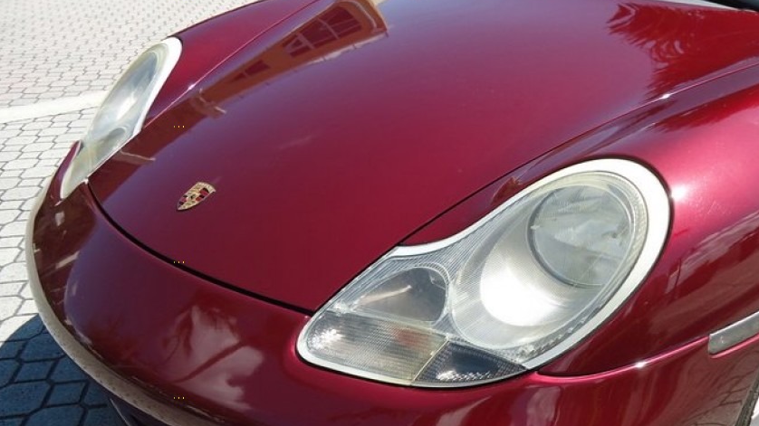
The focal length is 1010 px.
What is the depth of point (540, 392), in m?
1.411
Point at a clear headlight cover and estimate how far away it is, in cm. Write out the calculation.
Pixel: (500, 284)
Edges: (311, 362), (667, 206)
Apparent span = √((667 - 311)² + (362 - 206)²) = 389 px
Real span ≈ 57.4 cm
Distance from the camera = focal length · real span / apparent span = 1010 · 57.4 / 389 = 149.0 cm
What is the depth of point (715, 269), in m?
1.497
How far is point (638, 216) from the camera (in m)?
1.484
